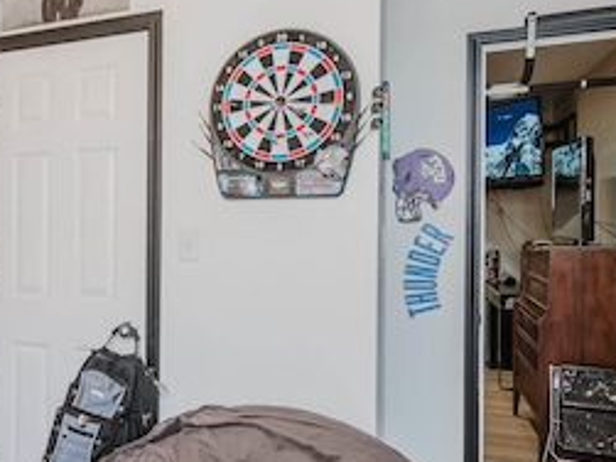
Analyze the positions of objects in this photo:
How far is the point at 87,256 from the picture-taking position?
252 cm

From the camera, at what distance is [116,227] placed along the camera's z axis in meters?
2.49

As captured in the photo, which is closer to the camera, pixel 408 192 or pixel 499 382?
pixel 408 192

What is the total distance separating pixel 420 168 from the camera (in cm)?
309

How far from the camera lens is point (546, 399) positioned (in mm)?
4314

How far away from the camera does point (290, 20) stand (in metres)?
2.34

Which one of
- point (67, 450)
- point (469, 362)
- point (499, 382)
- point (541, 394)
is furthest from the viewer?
point (499, 382)

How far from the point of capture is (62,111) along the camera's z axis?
8.28ft

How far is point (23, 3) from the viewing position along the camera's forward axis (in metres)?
2.54

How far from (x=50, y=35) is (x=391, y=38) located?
1476 millimetres

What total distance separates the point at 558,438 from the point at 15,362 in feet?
9.95

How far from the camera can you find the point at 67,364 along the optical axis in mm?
2526

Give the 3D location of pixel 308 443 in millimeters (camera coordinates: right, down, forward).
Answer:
(-18, 477, 1588)

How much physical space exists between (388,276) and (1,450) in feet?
5.90

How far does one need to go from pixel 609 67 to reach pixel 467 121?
216cm

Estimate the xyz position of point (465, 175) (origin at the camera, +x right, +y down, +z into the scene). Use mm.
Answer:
(598, -235, 3072)

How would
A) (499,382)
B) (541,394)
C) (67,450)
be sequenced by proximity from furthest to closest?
(499,382) → (541,394) → (67,450)

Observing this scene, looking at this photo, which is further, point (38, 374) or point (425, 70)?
point (425, 70)

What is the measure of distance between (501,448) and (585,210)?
5.56ft

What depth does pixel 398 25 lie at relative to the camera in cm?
311

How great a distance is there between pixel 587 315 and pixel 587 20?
1.87 m

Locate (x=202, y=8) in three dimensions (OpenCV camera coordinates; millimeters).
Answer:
(-390, -807, 2402)
